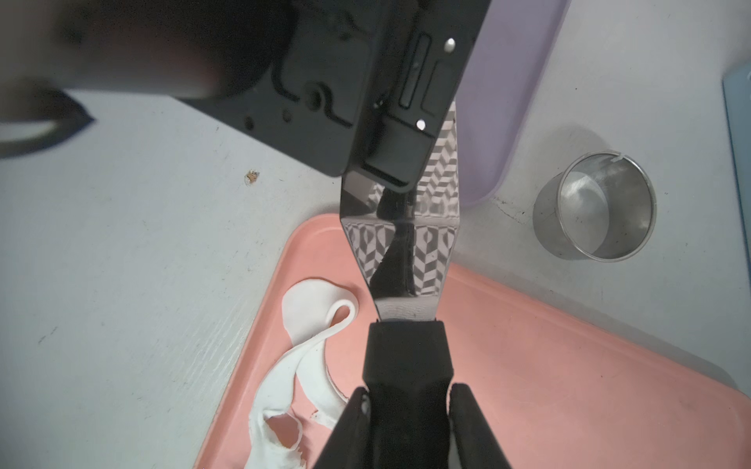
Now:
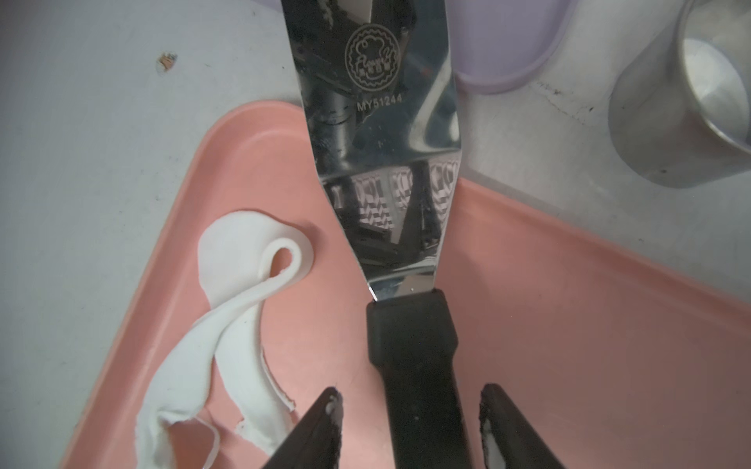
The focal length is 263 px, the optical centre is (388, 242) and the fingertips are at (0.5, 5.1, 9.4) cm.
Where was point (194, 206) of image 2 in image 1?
[281, 277]
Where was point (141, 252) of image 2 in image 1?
[241, 306]
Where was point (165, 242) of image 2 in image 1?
[263, 302]
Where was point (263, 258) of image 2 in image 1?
[329, 311]
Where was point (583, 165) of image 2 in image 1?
[519, 246]
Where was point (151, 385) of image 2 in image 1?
[257, 394]
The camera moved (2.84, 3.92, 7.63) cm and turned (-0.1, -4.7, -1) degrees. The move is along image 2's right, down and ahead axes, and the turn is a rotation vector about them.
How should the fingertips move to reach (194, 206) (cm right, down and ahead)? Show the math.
In image 1: (281, 277)
Lens distortion: small
Corrected for the turn = (281, 277) rotated by (0.1, 4.7, 1) degrees = (305, 274)
Shift in x = 305 - 194 = 111 px
Pixels from centre = 305 - 388 = -83 px
Depth = (focal length * move right - pixels from centre * move ahead) / shift = (263 * 2.84 - (-83) * 7.63) / 111 = (746.92 - (-633.29)) / 111 = 1380.21 / 111 = 12.4 cm
Right of the camera = (x - centre x) * depth / focal length = (194 - 388) * 12.4 / 263 = -9.1 cm
Down from the camera = (y - centre y) * depth / focal length = (206 - 242) * 12.4 / 263 = -1.7 cm
From the fingertips = (right, down, depth) - fingertips = (-9.1, -1.7, 12.4) - (0.5, 5.1, 9.4) = (-9.6, -6.8, 3.0) cm
Is that point where the fingertips would close? no
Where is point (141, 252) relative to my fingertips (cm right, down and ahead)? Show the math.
In image 1: (241, 306)
Lens distortion: small
Corrected for the turn = (241, 306) rotated by (0.1, 4.7, 1) degrees = (267, 301)
Shift in x = 267 - 141 = 126 px
Pixels from centre = 267 - 388 = -121 px
Depth = (focal length * move right - pixels from centre * move ahead) / shift = (263 * 2.84 - (-121) * 7.63) / 126 = (746.92 - (-923.23)) / 126 = 1670.15 / 126 = 13.3 cm
Right of the camera: about -12.6 cm
Down from the camera: about 0.4 cm
From the fingertips = (right, down, depth) - fingertips = (-12.6, 0.4, 13.3) - (0.5, 5.1, 9.4) = (-13.1, -4.7, 3.9) cm
Is that point where the fingertips would close? no
